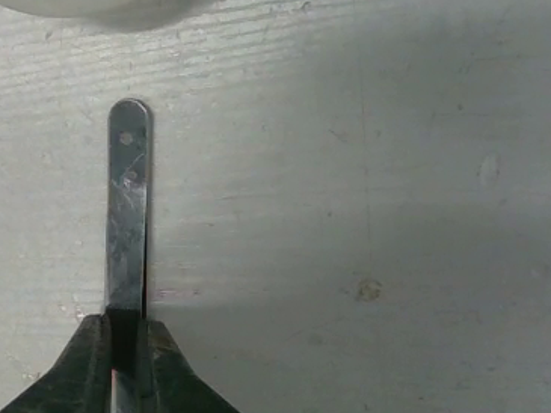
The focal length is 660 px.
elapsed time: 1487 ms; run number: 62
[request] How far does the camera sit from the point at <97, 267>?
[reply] 144 millimetres
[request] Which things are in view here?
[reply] A metal strip, dark gripper fingers, part of a pale rounded object, and a scuffed surface.
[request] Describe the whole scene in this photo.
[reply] A narrow, dull grey metal piece with a rounded end lies on a scuffed, pale surface, with dark gripper fingers at its lower part. The edge of a pale, rounded object shows at the top left. The rest of the surface is bare apart from marks and small specks.
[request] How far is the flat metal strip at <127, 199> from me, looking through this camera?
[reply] 140 millimetres
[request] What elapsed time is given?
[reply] 1487 ms
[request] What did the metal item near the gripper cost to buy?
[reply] The photo can't show that.
